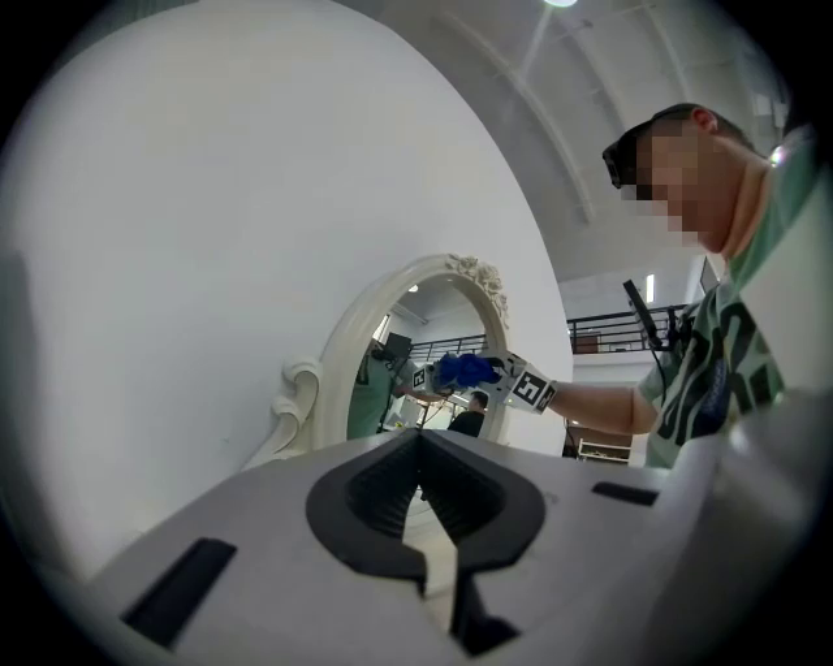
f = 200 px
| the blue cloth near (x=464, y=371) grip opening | 7.7 centimeters. |
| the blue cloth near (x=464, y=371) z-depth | 44.3 centimeters. |
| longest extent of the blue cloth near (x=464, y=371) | 14.0 centimeters. |
